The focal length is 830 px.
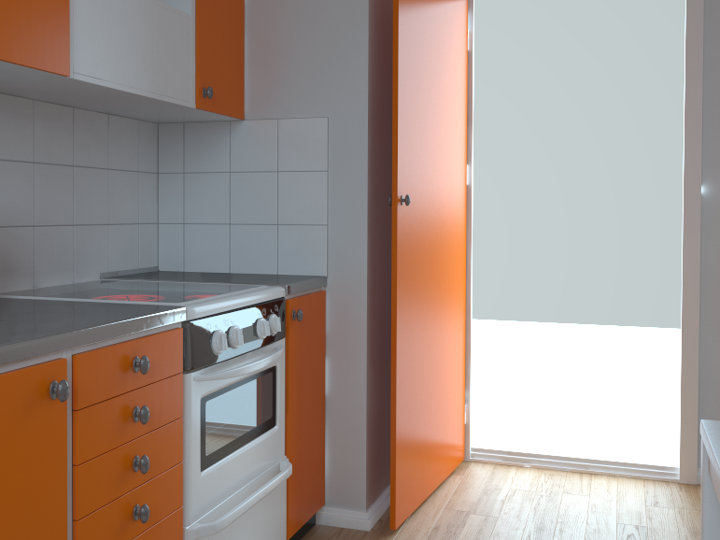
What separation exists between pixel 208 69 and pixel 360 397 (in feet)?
3.98

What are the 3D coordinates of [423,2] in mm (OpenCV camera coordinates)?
(229, -968, 2958)

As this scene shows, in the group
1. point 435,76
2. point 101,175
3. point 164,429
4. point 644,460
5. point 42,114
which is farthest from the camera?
point 644,460

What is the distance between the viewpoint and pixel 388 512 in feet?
9.99

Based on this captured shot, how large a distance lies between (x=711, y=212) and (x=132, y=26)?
2354mm

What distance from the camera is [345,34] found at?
110 inches

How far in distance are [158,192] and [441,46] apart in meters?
1.22

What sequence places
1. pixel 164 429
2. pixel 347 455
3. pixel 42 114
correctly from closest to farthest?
pixel 164 429 → pixel 42 114 → pixel 347 455

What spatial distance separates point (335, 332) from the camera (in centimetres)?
288

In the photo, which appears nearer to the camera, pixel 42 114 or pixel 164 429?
pixel 164 429

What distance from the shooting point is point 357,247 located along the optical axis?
283 centimetres

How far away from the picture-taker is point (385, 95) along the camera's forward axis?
118 inches

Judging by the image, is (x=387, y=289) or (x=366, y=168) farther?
(x=387, y=289)

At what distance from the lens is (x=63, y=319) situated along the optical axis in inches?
66.1

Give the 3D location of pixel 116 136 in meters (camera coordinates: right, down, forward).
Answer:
(-0.83, -0.45, 2.78)

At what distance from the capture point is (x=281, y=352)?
2398mm

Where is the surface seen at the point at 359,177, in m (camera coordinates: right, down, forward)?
(0.00, -0.31, 2.81)

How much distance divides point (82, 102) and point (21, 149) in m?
0.24

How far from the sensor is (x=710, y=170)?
3.33 m

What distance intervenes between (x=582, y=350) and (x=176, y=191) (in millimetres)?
11130

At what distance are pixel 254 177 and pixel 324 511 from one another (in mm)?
1193

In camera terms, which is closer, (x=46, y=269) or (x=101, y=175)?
(x=46, y=269)

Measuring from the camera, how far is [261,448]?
238 centimetres
